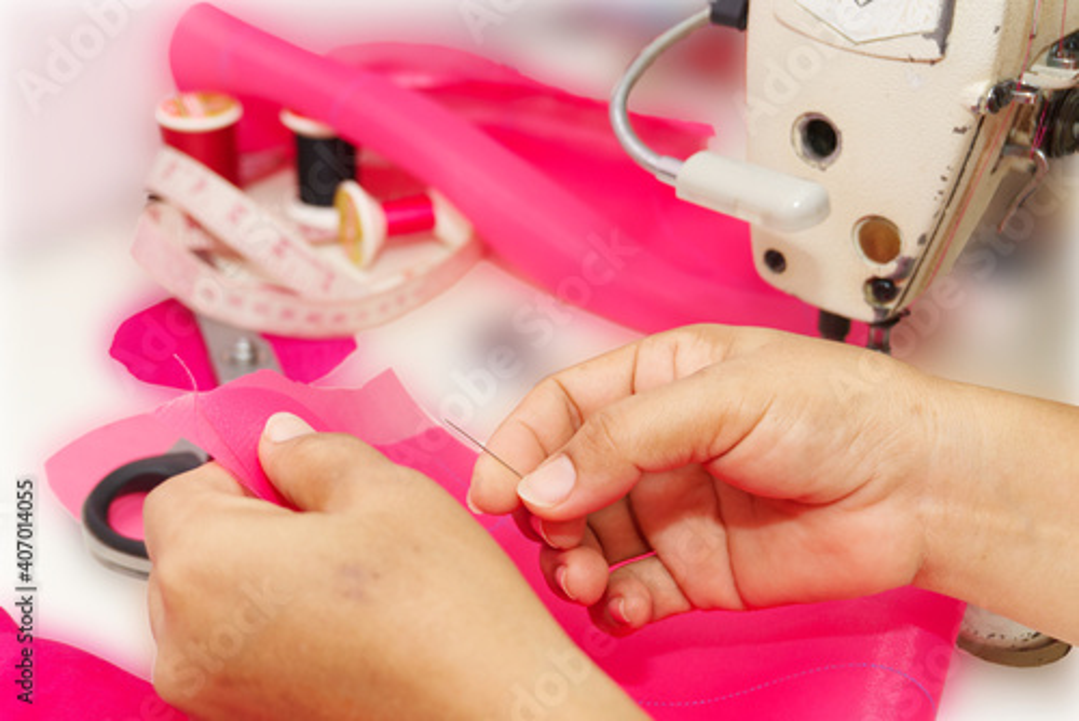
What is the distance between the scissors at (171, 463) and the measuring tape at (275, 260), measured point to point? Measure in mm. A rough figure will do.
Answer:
137 mm
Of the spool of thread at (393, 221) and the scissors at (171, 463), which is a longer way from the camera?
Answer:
the spool of thread
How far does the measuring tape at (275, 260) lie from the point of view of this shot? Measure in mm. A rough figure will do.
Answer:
698 mm
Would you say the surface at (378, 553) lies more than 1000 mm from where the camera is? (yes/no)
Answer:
no
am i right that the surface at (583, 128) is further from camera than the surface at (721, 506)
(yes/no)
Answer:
yes
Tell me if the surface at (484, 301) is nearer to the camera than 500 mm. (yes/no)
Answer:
no
